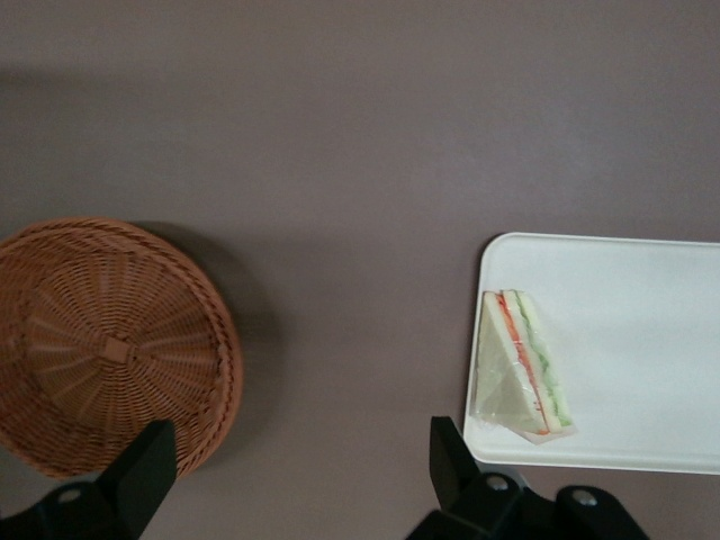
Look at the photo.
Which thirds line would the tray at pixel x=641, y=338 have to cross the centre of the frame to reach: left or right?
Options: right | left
left

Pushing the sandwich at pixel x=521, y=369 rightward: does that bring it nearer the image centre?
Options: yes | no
no

